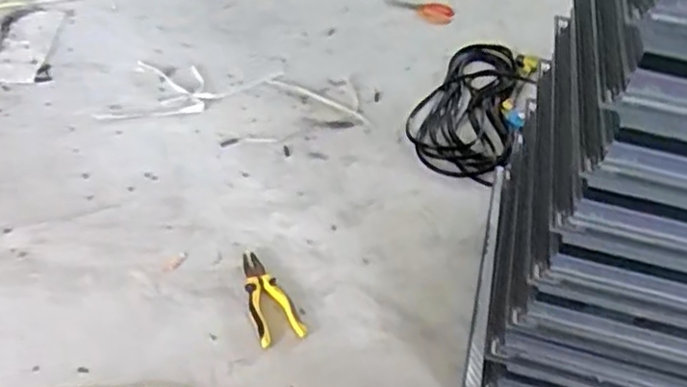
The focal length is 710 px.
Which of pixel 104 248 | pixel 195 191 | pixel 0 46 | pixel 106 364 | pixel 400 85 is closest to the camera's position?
pixel 106 364

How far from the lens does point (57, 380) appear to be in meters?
0.980

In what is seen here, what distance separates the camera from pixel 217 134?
1.440 metres

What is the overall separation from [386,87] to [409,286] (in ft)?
2.262

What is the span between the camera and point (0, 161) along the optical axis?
127.4 centimetres

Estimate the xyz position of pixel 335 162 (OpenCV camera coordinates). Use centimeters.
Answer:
(-1.6, -6.3, 142.1)

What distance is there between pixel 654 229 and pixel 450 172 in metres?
0.673

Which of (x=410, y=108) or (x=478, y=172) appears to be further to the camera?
(x=410, y=108)

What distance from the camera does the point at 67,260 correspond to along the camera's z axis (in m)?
1.133

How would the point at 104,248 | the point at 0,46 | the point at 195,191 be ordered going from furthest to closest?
1. the point at 0,46
2. the point at 195,191
3. the point at 104,248

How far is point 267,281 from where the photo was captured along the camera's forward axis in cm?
115.6

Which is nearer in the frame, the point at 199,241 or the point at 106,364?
the point at 106,364

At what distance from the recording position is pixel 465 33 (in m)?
1.900

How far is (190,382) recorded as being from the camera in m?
1.005

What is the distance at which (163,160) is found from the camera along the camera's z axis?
1.357 metres

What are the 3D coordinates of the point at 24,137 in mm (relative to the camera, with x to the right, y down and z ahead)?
(-610, -108, 1352)

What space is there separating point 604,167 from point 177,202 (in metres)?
0.804

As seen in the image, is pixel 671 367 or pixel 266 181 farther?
pixel 266 181

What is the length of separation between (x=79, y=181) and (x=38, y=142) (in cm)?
14.8

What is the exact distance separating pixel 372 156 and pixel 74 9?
81.5 centimetres

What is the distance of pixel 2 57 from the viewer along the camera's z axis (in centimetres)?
148.1

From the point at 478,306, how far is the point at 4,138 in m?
0.927

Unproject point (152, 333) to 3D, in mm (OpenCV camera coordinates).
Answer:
(-284, 208, 1050)
